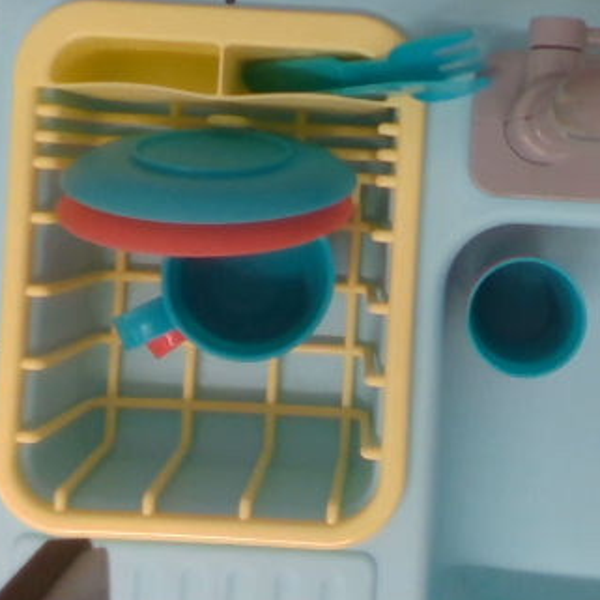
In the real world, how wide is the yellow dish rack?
14.0 centimetres
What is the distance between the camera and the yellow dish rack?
44.9 centimetres
